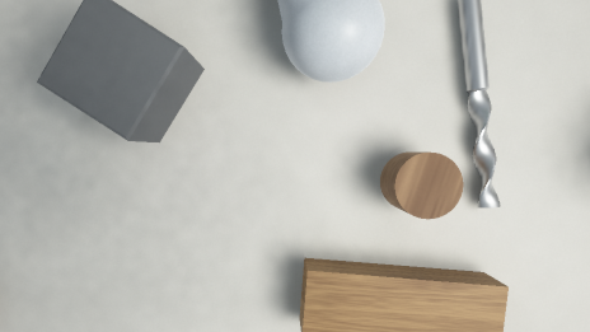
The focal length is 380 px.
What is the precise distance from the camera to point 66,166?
18.9 centimetres

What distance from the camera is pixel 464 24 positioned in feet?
0.617

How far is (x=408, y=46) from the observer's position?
0.195 meters

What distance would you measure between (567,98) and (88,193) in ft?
0.801

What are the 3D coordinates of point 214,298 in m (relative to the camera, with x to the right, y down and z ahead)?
(-0.043, 0.070, 0.196)

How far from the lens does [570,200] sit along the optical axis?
202mm

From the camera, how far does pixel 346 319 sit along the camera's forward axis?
7.00 inches

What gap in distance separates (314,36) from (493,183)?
0.390ft

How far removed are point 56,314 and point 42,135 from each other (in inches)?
3.77

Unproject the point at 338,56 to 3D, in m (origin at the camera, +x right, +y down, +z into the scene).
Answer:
(0.017, -0.043, 0.156)

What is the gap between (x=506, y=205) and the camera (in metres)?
0.200

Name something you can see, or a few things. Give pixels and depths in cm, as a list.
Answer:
- cylinder (422, 183): 17.3 cm
- cube (121, 70): 14.6 cm
- block (402, 305): 17.9 cm
- bulb (324, 14): 15.0 cm

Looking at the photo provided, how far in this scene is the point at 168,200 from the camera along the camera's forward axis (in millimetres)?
192

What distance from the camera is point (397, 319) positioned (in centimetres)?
17.9
